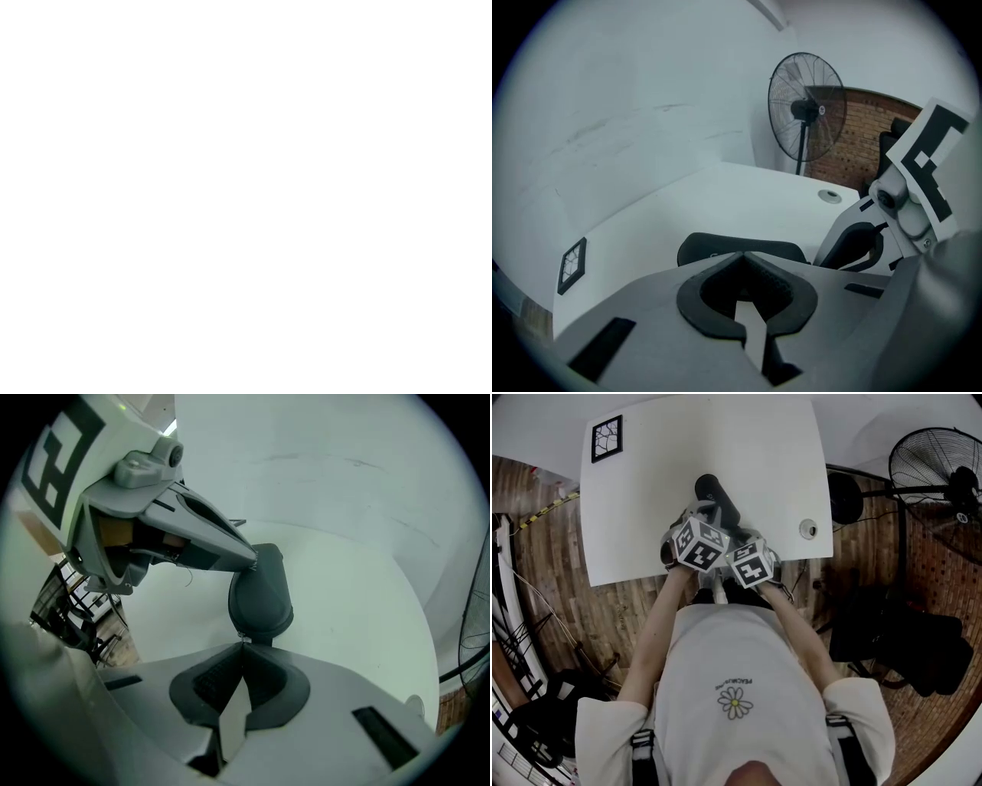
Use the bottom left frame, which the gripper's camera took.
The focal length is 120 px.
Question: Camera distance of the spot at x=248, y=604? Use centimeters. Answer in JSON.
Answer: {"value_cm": 10.7}

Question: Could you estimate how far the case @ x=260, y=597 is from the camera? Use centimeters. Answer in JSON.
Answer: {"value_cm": 10.7}

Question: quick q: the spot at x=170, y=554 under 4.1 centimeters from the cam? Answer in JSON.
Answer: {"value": false}

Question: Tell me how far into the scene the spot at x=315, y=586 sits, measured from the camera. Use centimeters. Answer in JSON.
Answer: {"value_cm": 17.8}

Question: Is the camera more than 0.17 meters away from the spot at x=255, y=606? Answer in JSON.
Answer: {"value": false}

